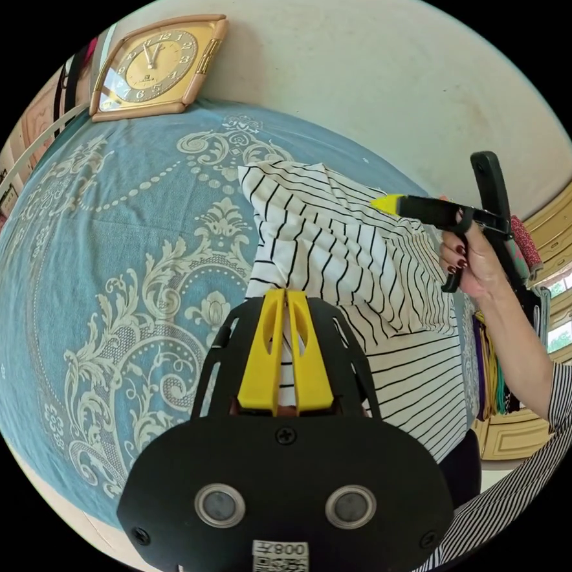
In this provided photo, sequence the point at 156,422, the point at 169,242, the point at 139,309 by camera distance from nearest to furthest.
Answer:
the point at 156,422 → the point at 139,309 → the point at 169,242

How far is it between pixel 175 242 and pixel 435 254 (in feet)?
2.54

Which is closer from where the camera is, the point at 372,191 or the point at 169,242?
the point at 169,242

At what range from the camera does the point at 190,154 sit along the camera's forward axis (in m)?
0.33

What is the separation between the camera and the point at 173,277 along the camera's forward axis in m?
0.23

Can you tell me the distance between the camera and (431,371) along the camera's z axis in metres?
0.33

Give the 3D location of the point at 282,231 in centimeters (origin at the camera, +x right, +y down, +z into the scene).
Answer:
(-0.6, -9.5, 30.8)

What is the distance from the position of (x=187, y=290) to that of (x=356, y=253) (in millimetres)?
309

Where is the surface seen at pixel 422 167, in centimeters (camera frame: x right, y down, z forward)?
(78.9, -70.4, 74.3)

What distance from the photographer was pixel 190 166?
0.32 meters

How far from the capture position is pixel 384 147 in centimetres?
69.3

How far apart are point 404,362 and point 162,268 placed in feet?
1.55

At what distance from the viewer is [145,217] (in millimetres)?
246

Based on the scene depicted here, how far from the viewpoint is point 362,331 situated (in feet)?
0.96

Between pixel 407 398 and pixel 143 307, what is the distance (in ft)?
1.66

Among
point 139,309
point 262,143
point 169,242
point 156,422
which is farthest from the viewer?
point 262,143

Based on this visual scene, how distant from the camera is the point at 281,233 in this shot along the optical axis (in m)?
0.30

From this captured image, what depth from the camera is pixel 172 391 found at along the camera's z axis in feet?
0.58

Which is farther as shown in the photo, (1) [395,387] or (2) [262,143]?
(2) [262,143]

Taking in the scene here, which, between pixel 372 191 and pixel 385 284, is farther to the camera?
pixel 372 191

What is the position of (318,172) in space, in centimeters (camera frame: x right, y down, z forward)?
(8.4, -29.5, 41.7)

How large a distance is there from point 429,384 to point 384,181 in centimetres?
72.9

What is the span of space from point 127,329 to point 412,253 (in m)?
0.68
